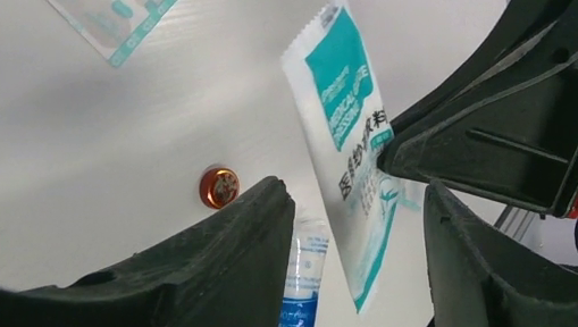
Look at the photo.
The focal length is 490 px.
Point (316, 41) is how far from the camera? Point (316, 41) sits about 13 centimeters away.
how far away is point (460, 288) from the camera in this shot 8 centimeters from the camera.
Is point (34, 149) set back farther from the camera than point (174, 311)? Yes.
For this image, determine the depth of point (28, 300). The camera is 5 centimeters from point (28, 300).
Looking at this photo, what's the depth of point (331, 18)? About 14 centimeters.
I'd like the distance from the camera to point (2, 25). 24 centimeters.
